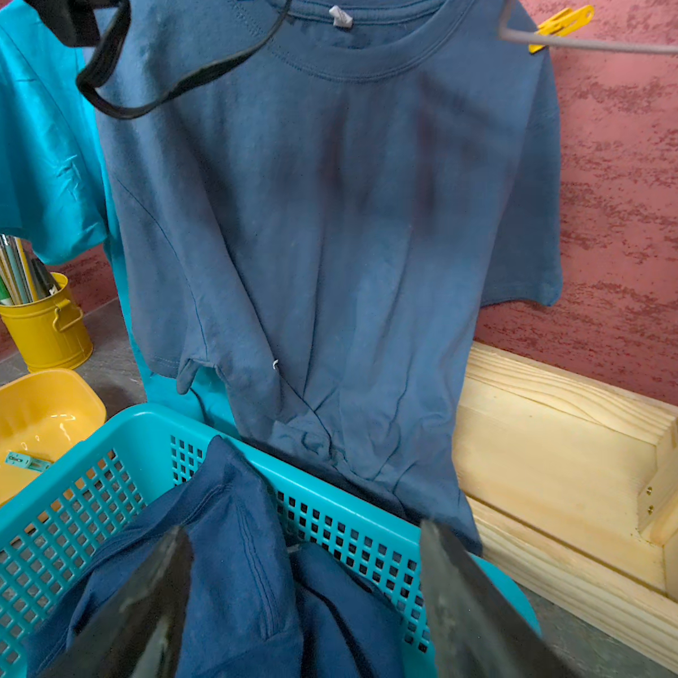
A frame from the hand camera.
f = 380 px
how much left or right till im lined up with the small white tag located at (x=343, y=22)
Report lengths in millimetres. 28 millimetres right
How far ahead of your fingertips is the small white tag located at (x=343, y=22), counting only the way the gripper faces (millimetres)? 281 millimetres
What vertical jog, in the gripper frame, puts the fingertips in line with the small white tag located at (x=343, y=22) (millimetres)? 153 millimetres up
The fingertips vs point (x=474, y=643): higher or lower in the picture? higher
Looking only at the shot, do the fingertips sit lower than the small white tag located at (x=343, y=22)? yes
